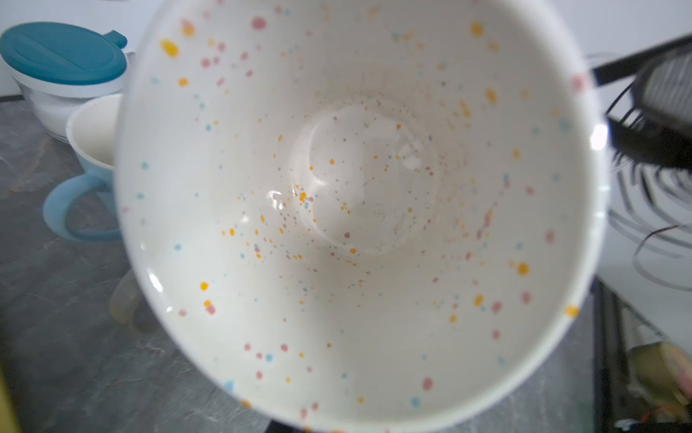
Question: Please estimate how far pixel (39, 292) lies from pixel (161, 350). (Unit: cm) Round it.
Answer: 10

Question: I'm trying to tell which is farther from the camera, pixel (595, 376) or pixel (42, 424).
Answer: pixel (595, 376)

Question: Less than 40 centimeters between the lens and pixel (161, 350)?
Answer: Yep.

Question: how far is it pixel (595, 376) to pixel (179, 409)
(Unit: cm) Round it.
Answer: 51

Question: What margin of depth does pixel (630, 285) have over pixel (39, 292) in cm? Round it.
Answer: 31

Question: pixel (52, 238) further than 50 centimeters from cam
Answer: Nope.

